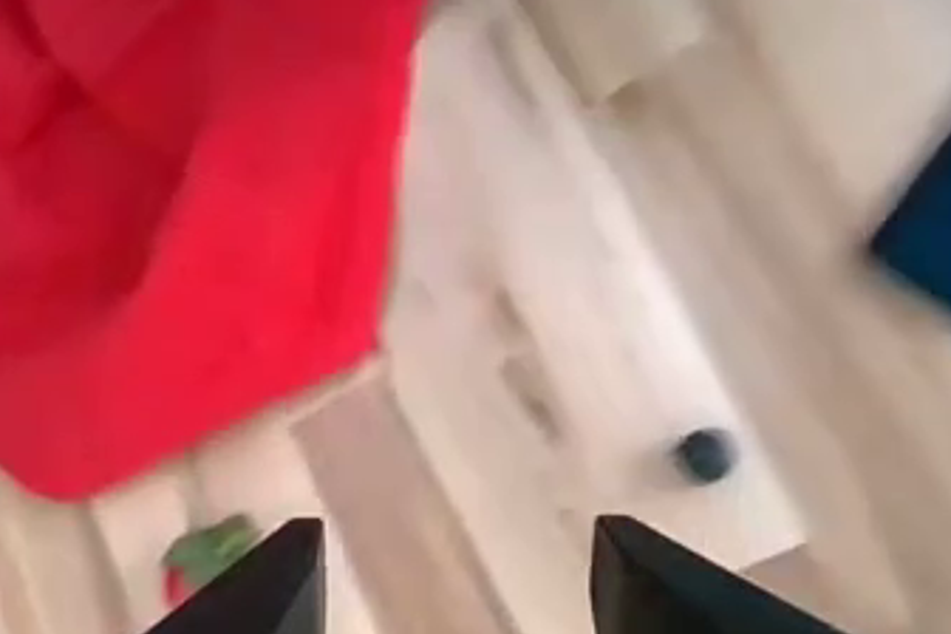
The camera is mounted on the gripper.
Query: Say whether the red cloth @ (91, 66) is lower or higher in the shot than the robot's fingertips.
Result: The red cloth @ (91, 66) is higher in the shot.
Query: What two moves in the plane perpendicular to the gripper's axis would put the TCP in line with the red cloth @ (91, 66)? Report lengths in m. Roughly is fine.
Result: Go 0.12 meters left and 0.05 meters up.
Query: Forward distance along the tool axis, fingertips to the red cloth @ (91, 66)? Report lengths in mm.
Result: Approximately 265 millimeters.
